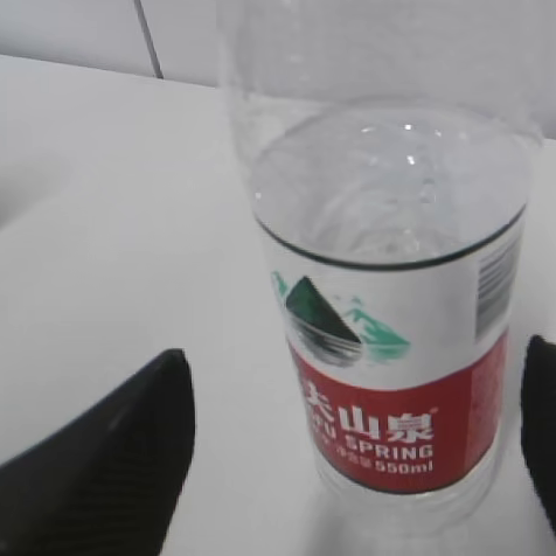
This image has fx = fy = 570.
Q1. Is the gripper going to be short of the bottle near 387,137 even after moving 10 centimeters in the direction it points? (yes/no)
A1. Yes.

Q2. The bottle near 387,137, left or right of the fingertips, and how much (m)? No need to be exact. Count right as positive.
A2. +0.03

